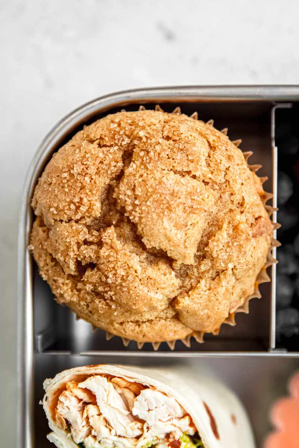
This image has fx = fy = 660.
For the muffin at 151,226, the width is 7.4 cm.
